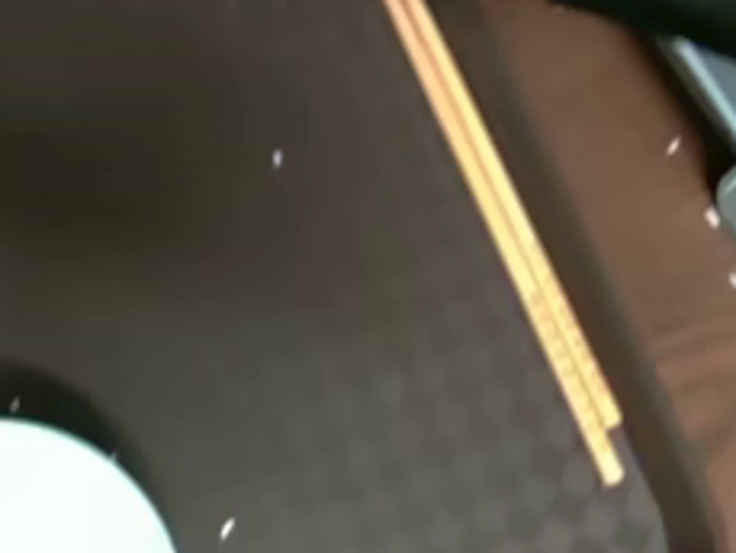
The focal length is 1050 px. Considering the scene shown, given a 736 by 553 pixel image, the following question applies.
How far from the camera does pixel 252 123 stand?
1.311 ft

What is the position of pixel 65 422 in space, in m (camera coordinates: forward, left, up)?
(0.355, 0.107, -0.052)

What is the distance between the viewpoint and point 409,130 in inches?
16.18

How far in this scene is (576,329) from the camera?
1.309ft

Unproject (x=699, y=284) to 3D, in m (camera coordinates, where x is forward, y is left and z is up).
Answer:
(0.420, -0.123, -0.004)

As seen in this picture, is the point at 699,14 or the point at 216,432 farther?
the point at 216,432

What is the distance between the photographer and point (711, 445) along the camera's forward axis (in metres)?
0.403

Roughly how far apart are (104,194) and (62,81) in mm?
49

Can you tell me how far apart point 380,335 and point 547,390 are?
0.208ft

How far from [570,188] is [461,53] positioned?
6.7 cm

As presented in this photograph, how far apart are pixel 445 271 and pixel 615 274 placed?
6.7 centimetres

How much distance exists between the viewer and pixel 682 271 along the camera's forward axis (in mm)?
421

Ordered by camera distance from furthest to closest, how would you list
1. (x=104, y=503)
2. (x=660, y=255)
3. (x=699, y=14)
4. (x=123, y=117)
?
(x=660, y=255), (x=123, y=117), (x=104, y=503), (x=699, y=14)

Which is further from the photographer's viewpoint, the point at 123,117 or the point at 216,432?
the point at 123,117

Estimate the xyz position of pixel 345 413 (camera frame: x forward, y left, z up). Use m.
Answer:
(0.375, 0.009, -0.049)

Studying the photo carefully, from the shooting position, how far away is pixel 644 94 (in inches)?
17.29

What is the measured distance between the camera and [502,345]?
0.393 metres

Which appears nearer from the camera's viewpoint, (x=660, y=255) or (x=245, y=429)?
(x=245, y=429)

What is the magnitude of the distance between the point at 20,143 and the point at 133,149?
1.67 inches

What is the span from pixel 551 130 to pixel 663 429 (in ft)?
0.400

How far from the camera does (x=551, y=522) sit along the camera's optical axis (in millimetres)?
378

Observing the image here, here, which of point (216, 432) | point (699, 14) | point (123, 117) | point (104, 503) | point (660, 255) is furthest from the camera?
point (660, 255)

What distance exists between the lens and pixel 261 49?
1.342 feet
